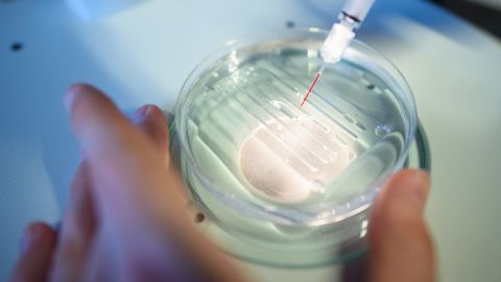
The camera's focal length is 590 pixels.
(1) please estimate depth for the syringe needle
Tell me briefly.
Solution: It's 0.231m away.
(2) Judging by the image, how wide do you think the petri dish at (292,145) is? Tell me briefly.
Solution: Best guess: 0.089m.
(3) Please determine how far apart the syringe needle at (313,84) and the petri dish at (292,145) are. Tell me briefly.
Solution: 0.032m or so.
